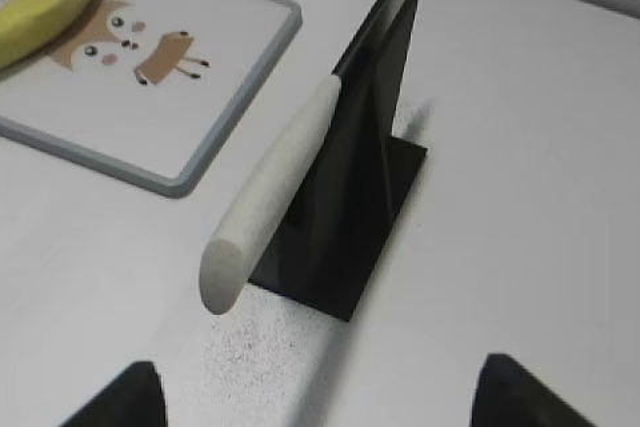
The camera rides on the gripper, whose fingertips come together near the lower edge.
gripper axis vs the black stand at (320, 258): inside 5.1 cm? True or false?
false
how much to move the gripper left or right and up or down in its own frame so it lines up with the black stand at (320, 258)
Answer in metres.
Shift 0.003 m right and 0.083 m down.
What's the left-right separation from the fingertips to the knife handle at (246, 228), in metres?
Estimate: 0.027 m left.
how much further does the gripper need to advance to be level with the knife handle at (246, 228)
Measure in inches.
Approximately 5.4 in.
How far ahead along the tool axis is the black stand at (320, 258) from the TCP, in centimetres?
26.7 cm ahead.
